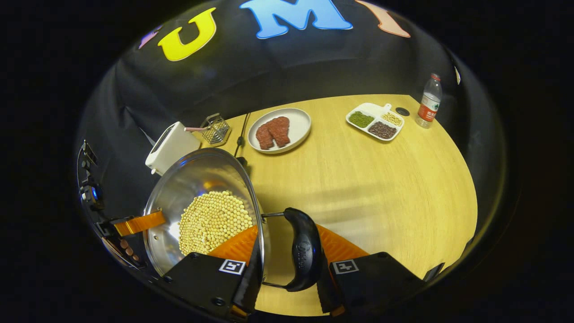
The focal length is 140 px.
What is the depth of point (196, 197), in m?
0.219
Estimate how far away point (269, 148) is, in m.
0.415
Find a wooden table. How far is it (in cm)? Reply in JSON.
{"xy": [381, 188], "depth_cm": 25.1}
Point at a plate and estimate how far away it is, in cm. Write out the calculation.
Position in the image: (298, 121)
Edge pixels: (248, 142), (311, 120)
Size in pixels = sqrt((311 - 248)^2 + (142 - 120)^2) = 67 px
Physical size: about 21.0 cm
Distance from the camera = focal length * physical size / size in pixels = 140 * 21.0 / 67 = 43.9 cm
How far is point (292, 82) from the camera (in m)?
0.482
